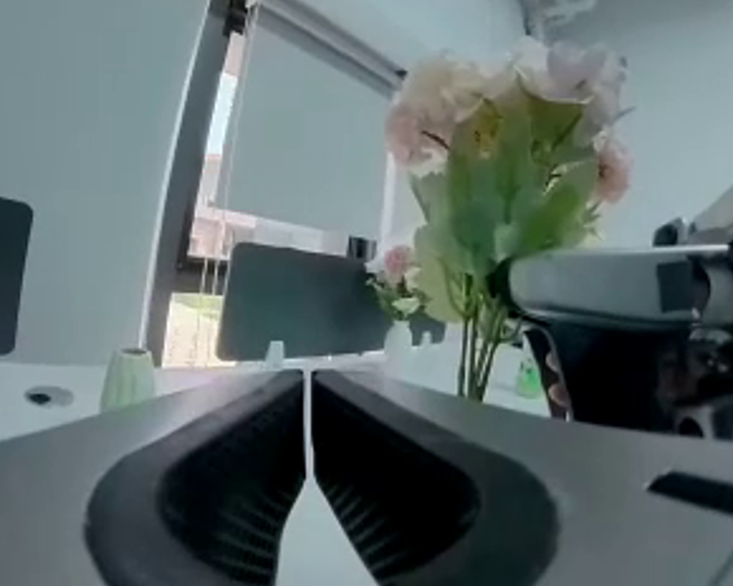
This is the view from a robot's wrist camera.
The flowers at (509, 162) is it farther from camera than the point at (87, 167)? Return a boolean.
False

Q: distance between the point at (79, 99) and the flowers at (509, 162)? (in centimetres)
77.0 cm

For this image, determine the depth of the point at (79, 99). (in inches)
20.9 in

